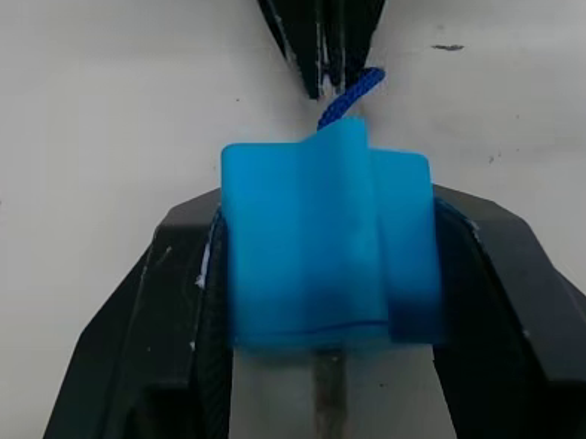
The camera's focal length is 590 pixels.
To fit around the cyan block, the fingers should spread 2.9 centimetres.
The pale strip appears at a camera distance of 9.0 centimetres.
